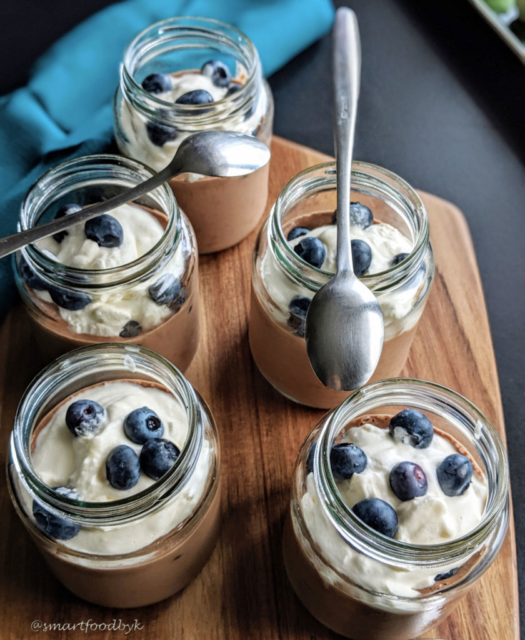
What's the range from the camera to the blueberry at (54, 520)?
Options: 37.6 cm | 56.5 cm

37.6 cm

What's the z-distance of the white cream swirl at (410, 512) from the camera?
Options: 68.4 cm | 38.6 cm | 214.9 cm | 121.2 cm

38.6 cm

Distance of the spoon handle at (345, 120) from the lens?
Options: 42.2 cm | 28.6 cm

42.2 cm

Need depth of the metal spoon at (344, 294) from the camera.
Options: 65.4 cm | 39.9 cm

39.9 cm

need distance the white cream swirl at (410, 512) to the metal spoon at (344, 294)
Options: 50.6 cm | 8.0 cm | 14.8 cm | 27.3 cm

8.0 cm

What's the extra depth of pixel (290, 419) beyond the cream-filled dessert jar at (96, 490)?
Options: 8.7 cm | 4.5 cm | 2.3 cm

8.7 cm

